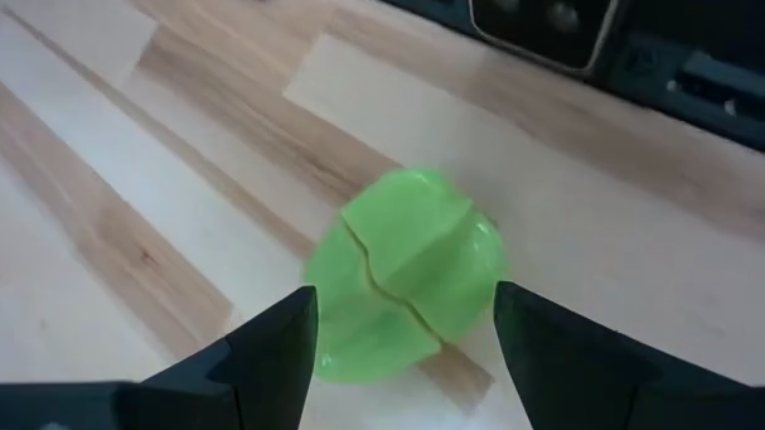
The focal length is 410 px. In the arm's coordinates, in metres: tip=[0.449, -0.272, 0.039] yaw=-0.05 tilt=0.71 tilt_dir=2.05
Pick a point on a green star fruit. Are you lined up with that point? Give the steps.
Green star fruit: pixel (402, 274)
Going straight down, the gripper lands at: (404, 302)
Error right in the image ~ 0.002 m
Error up in the image ~ 0.007 m
Image right, in the arm's axes = (cos(yaw), sin(yaw)) = (cos(-0.05), sin(-0.05)) = (0.999, -0.050)
Image up, in the arm's axes = (-sin(yaw), cos(yaw)) = (0.050, 0.999)
Move = error right * image right + error up * image up = 0.002 * (0.999, -0.050) + 0.007 * (0.050, 0.999) = (0.002, 0.007) m
New position = tip + move = (0.449, -0.272) + (0.002, 0.007) = (0.451, -0.265) m
Length of the move = sqrt(0.002**2 + 0.007**2) = 0.007 m
Lined up (within 0.02 m)? 0.007 < 0.02, so yes
